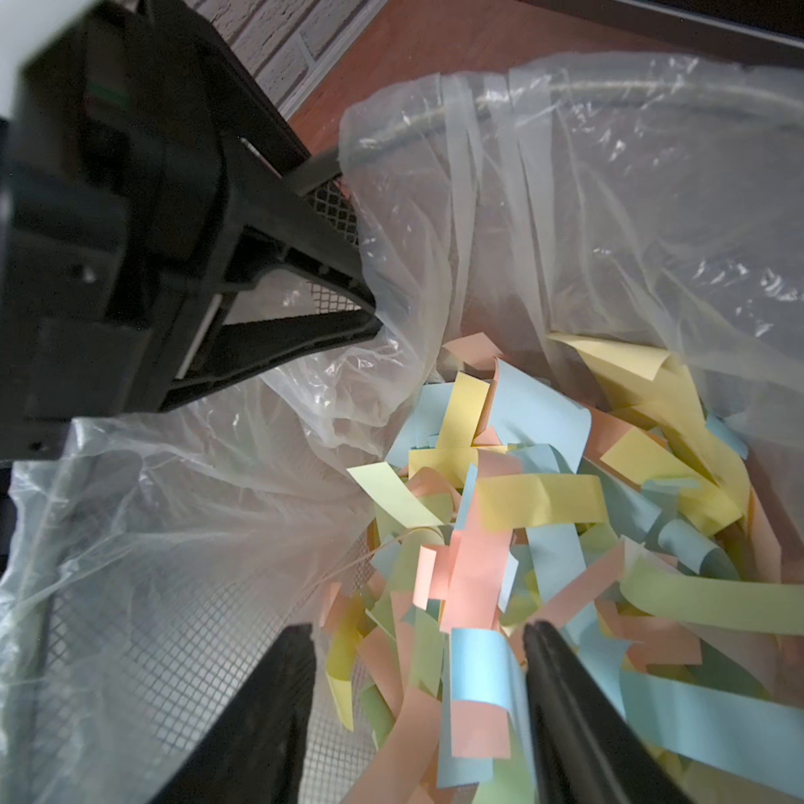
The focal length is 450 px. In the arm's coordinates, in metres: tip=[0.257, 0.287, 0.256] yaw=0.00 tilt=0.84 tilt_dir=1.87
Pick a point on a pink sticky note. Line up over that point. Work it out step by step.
Pink sticky note: at (479, 721)
Going straight down, the gripper lands at: (488, 615)
Gap right in the image ≈ -0.003 m
Gap up in the image ≈ -0.030 m
Image right, in the arm's axes = (cos(yaw), sin(yaw)) = (cos(0.00), sin(0.00)) = (1.000, 0.000)
Image up, in the arm's axes = (-sin(yaw), cos(yaw)) = (0.000, 1.000)
Move = gap right * image right + gap up * image up = -0.003 * (1.000, 0.000) + (-0.030) * (0.000, 1.000) = (-0.003, -0.030) m
Target = tip + move = (0.257, 0.287) + (-0.003, -0.030) = (0.254, 0.257) m
Distance to move = sqrt((-0.003)^2 + (-0.030)^2) = 0.030 m
Lined up before the move (within 0.02 m)? 0.030 >= 0.02, so no
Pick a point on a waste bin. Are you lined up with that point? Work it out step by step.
Waste bin: at (787, 224)
Going straight down, the gripper lands at: (488, 615)
Gap right in the image ≈ 0.081 m
Gap up in the image ≈ 0.081 m
Image right, in the arm's axes = (cos(yaw), sin(yaw)) = (cos(0.00), sin(0.00)) = (1.000, 0.000)
Image up, in the arm's axes = (-sin(yaw), cos(yaw)) = (0.000, 1.000)
Move = gap right * image right + gap up * image up = 0.081 * (1.000, 0.000) + 0.081 * (0.000, 1.000) = (0.081, 0.081) m
Target = tip + move = (0.257, 0.287) + (0.081, 0.081) = (0.338, 0.368) m
Distance to move = sqrt(0.081^2 + 0.081^2) = 0.115 m
Lined up (within 0.02 m)? 0.115 >= 0.02, so no
